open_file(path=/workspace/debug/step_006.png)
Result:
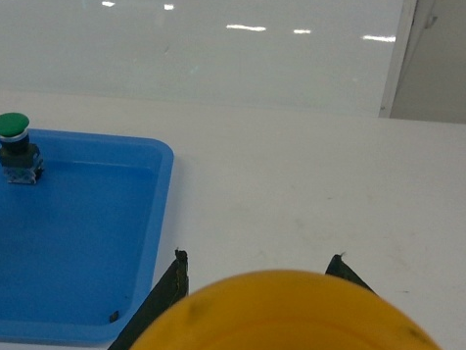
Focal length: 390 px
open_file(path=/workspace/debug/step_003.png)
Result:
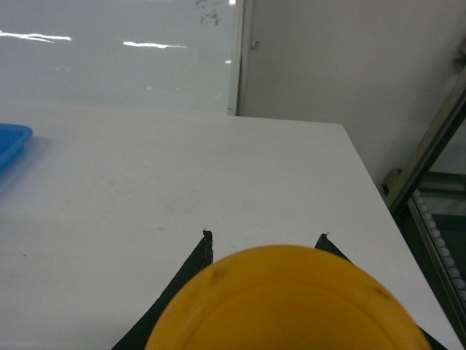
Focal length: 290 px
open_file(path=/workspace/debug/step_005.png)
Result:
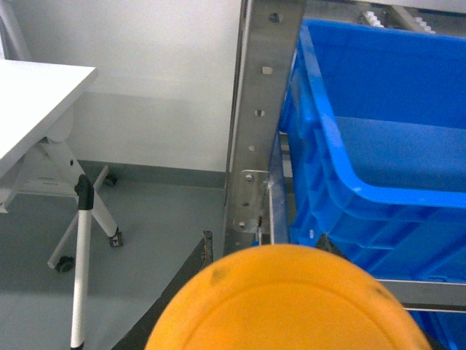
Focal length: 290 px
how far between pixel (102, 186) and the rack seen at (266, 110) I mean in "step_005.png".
about 144.3 cm
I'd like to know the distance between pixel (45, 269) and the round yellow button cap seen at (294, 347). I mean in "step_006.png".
about 35.0 cm
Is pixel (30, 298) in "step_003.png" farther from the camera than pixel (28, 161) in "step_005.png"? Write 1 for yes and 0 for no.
0
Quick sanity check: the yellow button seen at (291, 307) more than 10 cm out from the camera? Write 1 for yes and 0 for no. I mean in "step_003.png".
0
